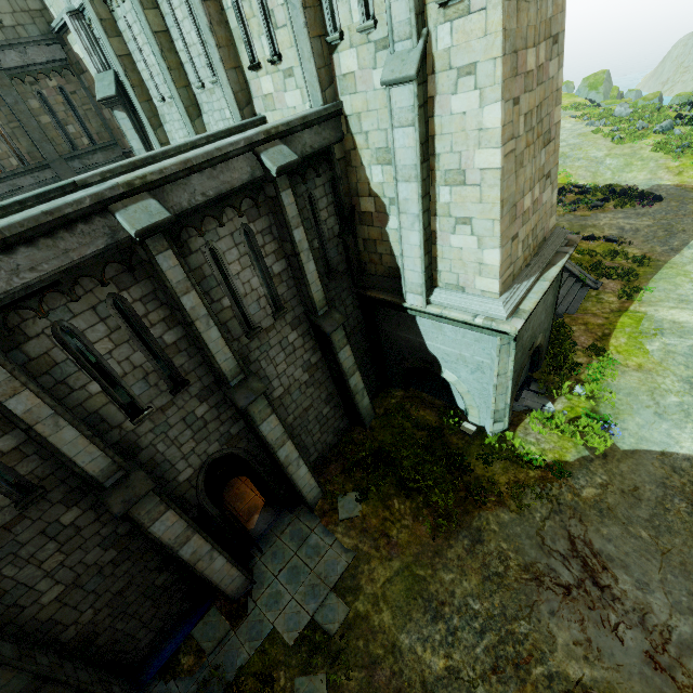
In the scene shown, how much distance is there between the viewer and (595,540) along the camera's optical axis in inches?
366

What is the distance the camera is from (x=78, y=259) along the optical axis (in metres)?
5.93

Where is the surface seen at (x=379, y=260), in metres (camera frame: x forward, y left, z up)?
(10.93, -1.04, 2.72)

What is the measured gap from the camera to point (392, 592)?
31.2 ft

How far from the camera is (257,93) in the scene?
34.6 ft

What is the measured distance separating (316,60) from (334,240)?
427cm

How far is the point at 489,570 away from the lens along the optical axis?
9.31m

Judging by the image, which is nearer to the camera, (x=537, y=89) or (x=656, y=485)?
(x=537, y=89)

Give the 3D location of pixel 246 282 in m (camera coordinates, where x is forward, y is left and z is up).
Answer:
(8.67, 2.51, 1.61)

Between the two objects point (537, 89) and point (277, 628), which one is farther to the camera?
point (277, 628)

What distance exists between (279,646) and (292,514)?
134 inches

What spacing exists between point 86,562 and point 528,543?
10.9 meters

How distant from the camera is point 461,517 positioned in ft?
33.6

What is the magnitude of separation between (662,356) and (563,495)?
23.4ft

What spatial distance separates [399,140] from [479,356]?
6.21 metres

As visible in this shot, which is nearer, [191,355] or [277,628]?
[191,355]

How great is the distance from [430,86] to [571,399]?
36.3ft

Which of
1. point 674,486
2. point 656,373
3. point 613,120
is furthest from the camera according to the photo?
point 613,120

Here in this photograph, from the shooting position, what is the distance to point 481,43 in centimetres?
639

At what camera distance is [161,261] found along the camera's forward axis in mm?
6645

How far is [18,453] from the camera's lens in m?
6.21

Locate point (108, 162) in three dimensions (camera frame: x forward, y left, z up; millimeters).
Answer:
(18141, 12443, 9609)

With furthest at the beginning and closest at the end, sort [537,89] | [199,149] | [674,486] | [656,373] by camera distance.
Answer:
[656,373], [674,486], [537,89], [199,149]
